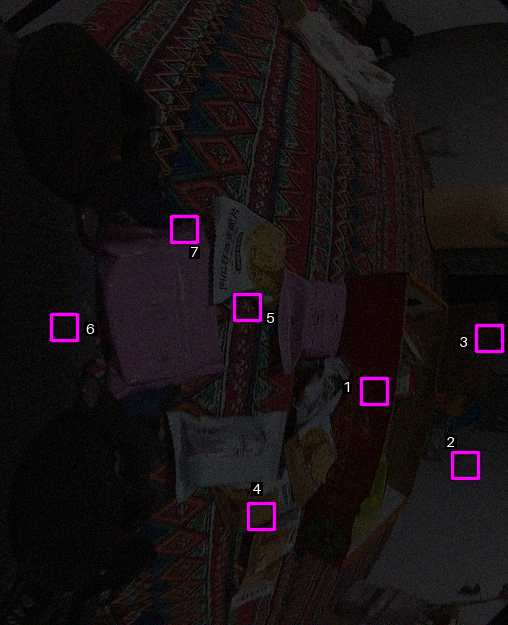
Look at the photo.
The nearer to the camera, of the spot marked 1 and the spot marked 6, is the spot marked 6.
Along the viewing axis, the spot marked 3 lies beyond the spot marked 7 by seventy-three centimetres.
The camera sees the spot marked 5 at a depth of twenty centimetres.
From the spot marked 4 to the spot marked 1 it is fourteen centimetres.
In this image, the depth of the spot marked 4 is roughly eighteen centimetres.
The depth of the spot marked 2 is one hundred thirty-eight centimetres.
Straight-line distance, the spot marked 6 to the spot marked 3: one hundred thirty-one centimetres.
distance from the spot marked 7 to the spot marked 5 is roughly eight centimetres
